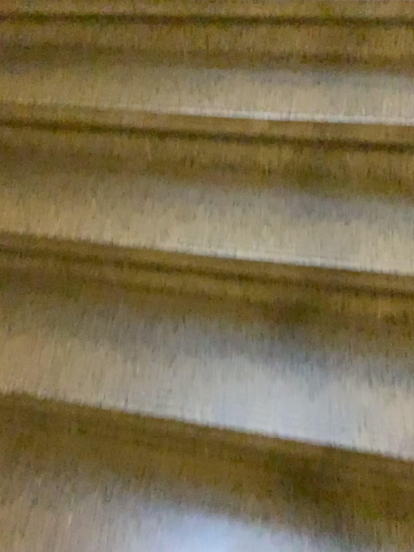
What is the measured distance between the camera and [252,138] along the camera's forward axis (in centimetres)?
156

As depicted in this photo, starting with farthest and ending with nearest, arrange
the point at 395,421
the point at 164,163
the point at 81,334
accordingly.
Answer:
the point at 164,163 > the point at 81,334 > the point at 395,421

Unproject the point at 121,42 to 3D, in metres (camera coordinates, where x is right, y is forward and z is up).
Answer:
(-0.23, 1.84, 0.63)

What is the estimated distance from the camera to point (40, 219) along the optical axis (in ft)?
5.17

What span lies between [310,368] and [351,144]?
1.68ft

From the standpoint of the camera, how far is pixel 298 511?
4.03 feet

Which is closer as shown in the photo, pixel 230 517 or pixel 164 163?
pixel 230 517

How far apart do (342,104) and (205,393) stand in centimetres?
75

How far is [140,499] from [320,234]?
641 millimetres

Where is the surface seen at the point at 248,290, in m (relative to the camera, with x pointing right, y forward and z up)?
(0.09, 1.40, -0.03)

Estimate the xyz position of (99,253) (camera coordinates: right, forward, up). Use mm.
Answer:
(-241, 1516, 50)

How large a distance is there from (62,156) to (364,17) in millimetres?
818

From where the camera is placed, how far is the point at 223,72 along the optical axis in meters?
1.72

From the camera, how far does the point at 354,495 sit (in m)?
1.23

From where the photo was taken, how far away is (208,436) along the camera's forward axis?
123cm

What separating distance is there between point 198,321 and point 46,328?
0.34 meters

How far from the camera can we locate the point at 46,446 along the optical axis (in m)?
1.43

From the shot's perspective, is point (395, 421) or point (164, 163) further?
point (164, 163)

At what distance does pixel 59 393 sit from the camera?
1.33 metres

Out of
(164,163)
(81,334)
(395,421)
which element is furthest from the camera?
(164,163)

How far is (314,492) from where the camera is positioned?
1.25 metres

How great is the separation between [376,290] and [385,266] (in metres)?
0.07
